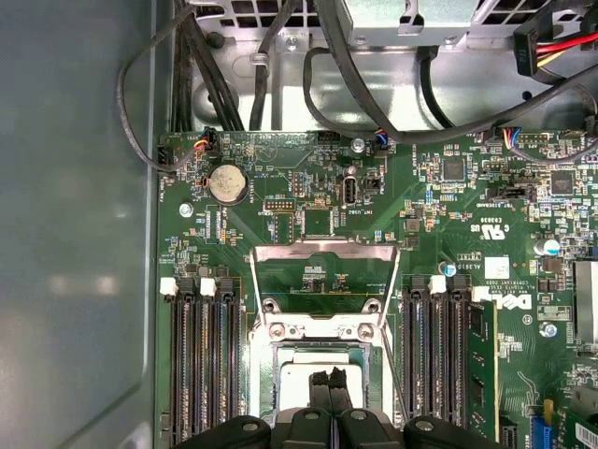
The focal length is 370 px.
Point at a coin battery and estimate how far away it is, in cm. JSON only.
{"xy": [227, 183], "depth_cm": 19.8}
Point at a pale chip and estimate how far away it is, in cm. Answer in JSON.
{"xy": [299, 388], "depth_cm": 18.7}
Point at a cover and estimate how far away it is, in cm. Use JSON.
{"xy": [322, 251], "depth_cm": 19.7}
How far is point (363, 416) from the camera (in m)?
0.10
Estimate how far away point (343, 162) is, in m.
0.20
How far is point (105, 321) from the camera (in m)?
0.16
